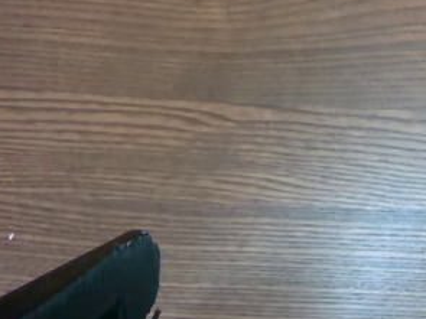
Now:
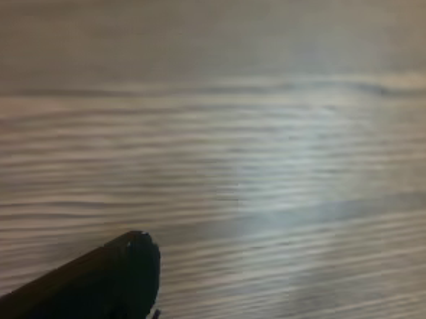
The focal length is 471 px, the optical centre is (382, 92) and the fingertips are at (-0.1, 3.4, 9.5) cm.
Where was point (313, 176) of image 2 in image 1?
out of view
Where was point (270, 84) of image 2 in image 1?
[412, 117]
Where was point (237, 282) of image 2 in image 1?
[379, 257]
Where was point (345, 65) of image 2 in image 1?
out of view
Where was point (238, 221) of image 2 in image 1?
[382, 212]
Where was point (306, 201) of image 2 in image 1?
out of view
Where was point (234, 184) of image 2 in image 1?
[382, 185]
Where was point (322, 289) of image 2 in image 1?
out of view
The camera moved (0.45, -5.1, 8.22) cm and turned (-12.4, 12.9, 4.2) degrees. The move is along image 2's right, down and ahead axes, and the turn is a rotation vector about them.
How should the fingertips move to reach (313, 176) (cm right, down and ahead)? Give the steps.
Match in image 1: out of view, so can't triangulate
Depth ≈ 25.5 cm
Right of the camera = (x - centre x) · depth / focal length = (313 - 382) · 25.5 / 471 = -3.7 cm
Down from the camera = (y - centre y) · depth / focal length = (176 - 92) · 25.5 / 471 = 4.5 cm
Offset = (right, down, depth) - fingertips = (-3.7, 4.5, 25.5) - (-0.1, 3.4, 9.5) = (-3.6, 1.1, 16.0) cm
Between the fingers? no
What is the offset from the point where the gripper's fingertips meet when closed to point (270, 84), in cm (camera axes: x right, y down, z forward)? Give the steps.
Match in image 1: (412, 117)
Lens distortion: small
Corrected for the turn = (412, 117) rotated by (12.4, -12.9, -4.2) degrees = (303, 15)
Disparity in y = 15 - 84 = -69 px
Pixels from centre = 15 - 92 = -77 px
Depth = (focal length · move down - pixels from centre · move ahead) / disparity = (471 · (-5.1) - (-77) · 8.22) / (-69) = (-2402.1 - (-632.94)) / (-69) = -1769.16 / (-69) = 25.6 cm
Right of the camera = (x - centre x) · depth / focal length = (270 - 382) · 25.6 / 471 = -6.1 cm
Down from the camera = (y - centre y) · depth / focal length = (84 - 92) · 25.6 / 471 = -0.4 cm
Offset = (right, down, depth) - fingertips = (-6.1, -0.4, 25.6) - (-0.1, 3.4, 9.5) = (-6.0, -3.8, 16.1) cm
Between the fingers? no
